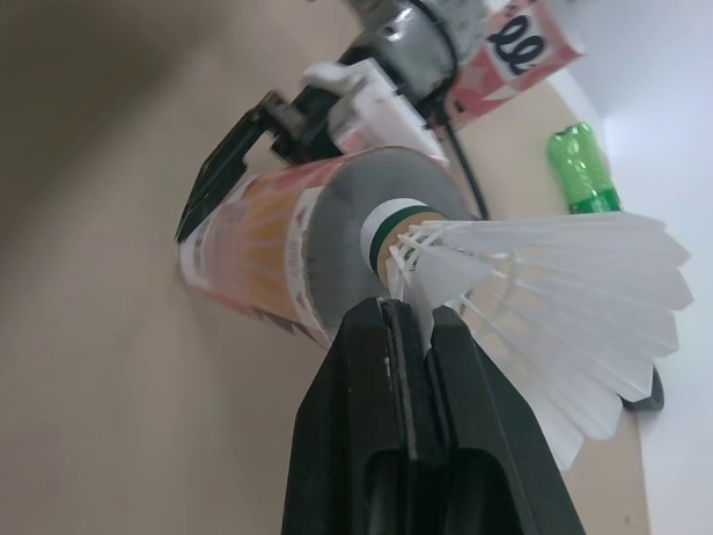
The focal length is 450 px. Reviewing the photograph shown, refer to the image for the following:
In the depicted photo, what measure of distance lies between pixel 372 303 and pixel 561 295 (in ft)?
0.186

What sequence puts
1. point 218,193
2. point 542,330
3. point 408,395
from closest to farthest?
point 408,395 → point 542,330 → point 218,193

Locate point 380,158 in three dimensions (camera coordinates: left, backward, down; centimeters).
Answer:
(-0.7, -12.4, -3.0)

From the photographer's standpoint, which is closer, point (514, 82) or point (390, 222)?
point (390, 222)

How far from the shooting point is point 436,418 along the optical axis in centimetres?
6.1

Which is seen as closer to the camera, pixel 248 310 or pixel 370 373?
pixel 370 373

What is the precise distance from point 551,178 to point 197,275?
537mm

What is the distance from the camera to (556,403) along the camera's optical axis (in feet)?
0.374

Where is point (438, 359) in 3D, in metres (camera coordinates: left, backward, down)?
(-0.012, -0.068, 0.014)

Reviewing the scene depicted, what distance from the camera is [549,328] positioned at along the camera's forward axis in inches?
4.49

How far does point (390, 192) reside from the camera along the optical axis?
0.414 ft

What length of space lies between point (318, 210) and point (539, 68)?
1.131 feet

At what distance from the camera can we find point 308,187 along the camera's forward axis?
0.124m

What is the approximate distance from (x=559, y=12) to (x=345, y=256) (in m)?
0.339

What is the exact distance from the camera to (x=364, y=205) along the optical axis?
0.401ft

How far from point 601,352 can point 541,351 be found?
1.5cm

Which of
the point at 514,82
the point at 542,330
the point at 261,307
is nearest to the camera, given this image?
the point at 542,330

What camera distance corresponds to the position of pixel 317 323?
123 mm

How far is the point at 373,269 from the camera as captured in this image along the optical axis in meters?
0.121

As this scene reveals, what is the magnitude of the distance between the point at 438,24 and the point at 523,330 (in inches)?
7.27

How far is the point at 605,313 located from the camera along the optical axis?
110mm

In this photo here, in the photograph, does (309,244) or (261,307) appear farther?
(261,307)

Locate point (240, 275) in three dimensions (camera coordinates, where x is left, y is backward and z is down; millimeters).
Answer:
(43, -168, 3)
